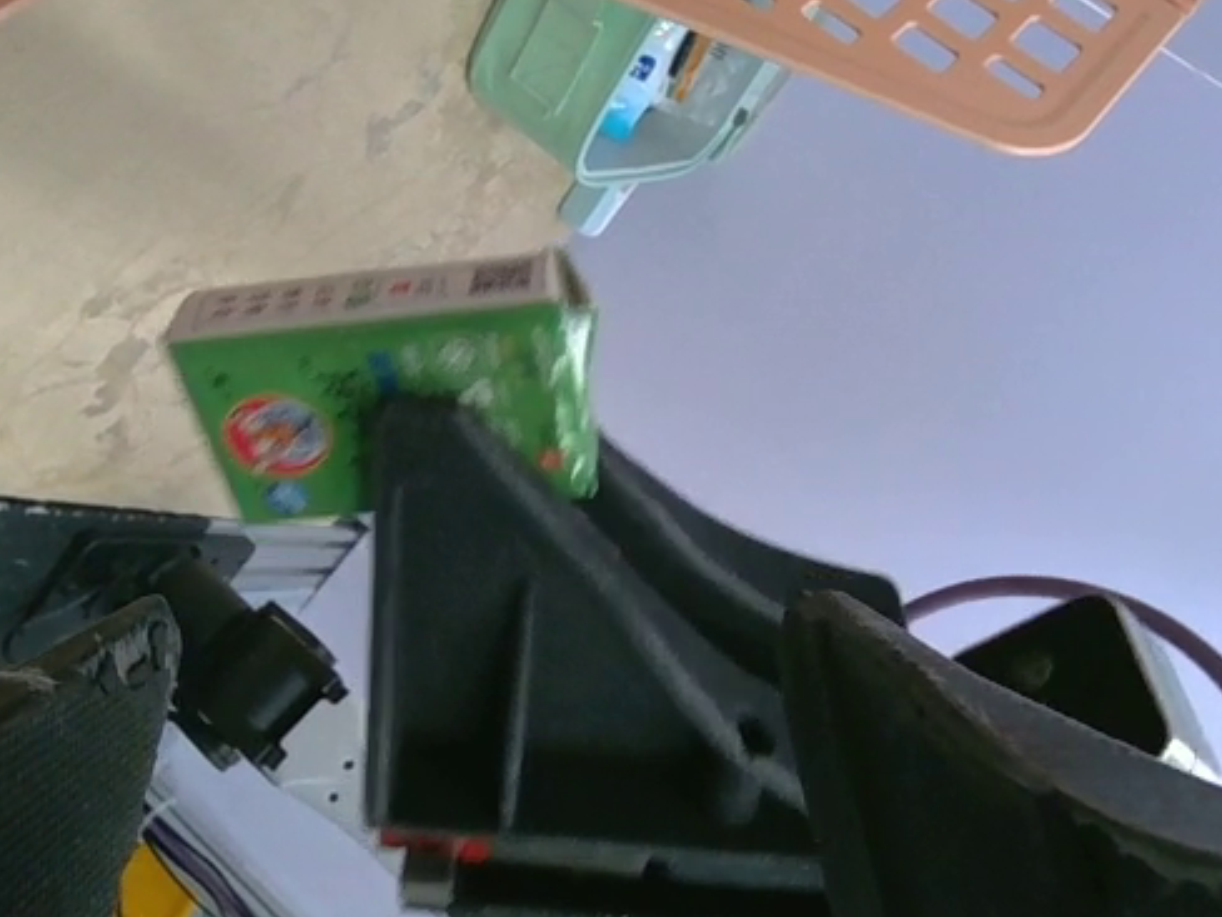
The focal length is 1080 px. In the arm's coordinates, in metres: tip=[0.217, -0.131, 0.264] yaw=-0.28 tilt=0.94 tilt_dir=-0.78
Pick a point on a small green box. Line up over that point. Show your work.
Small green box: pixel (291, 349)
Spot straight below the gripper: (340, 476)
Gap right in the picture ≈ 0.007 m, after correcting for the viewing angle (in raw pixels, the point is left of the landing spot)
Gap up in the picture ≈ 0.015 m
Picture right, in the arm's axes = (cos(yaw), sin(yaw)) = (cos(-0.28), sin(-0.28)) = (0.961, -0.276)
Picture up, in the arm's axes = (-sin(yaw), cos(yaw)) = (0.276, 0.961)
Move = gap right * picture right + gap up * picture up = 0.007 * (0.961, -0.276) + 0.015 * (0.276, 0.961) = (0.011, 0.012) m
New position = tip + move = (0.217, -0.131) + (0.011, 0.012) = (0.228, -0.119) m
Length of the move = sqrt(0.011^2 + 0.012^2) = 0.016 m
Lined up before the move (within 0.02 m)? 0.016 < 0.02, so yes
